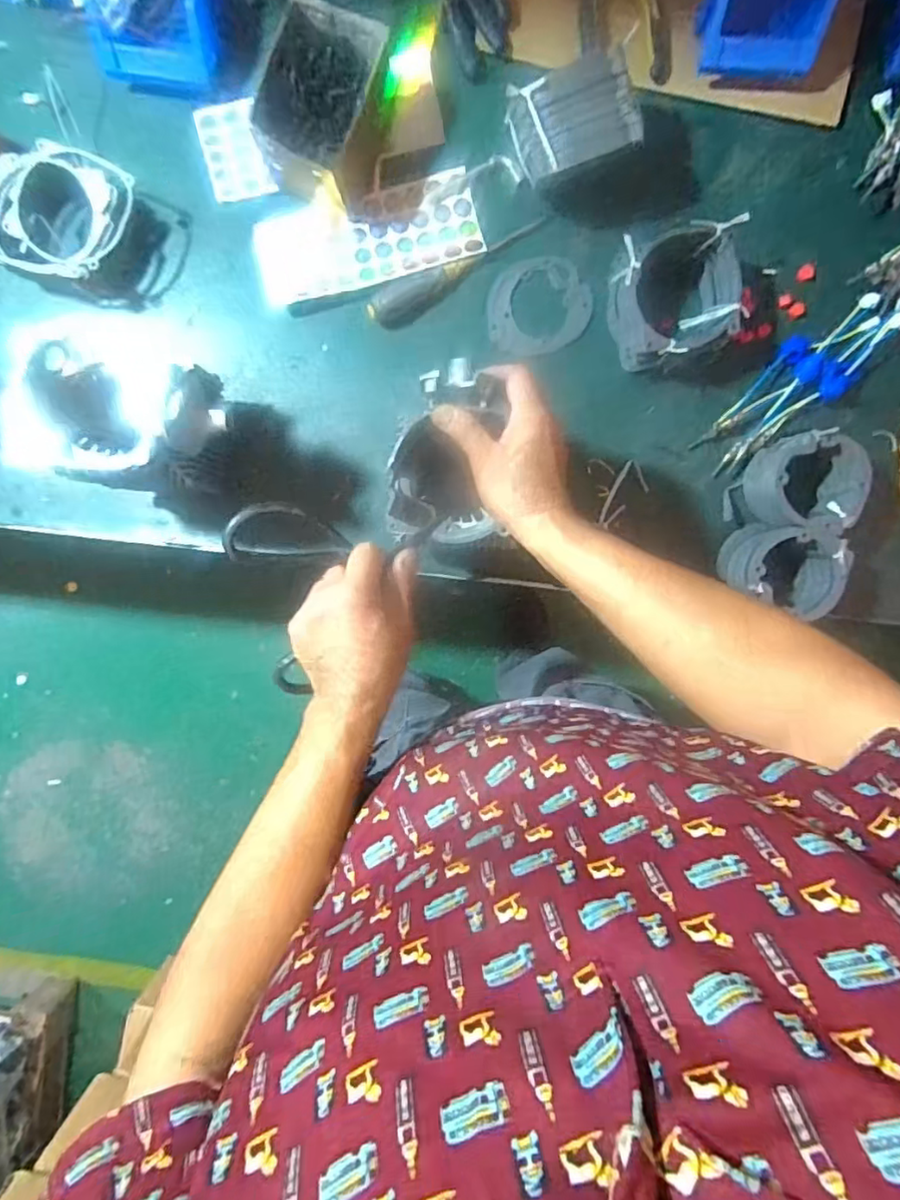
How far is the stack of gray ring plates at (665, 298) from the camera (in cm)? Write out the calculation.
Edge pixels: (748, 213), (624, 370)
True size ≈ 21.5 cm
Apparent size = sqrt((748 - 624)^2 + (370 - 213)^2) = 200 px
Focal length ≈ 590 px
Depth = focal length * true size / apparent size = 590 * 21.5 / 200 = 63.4 cm
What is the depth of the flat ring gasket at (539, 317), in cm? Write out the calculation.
Edge pixels: (486, 307), (593, 307)
True size ≈ 12.3 cm
Apparent size = 593 - 486 = 107 px
Depth = focal length * true size / apparent size = 590 * 12.3 / 107 = 67.8 cm
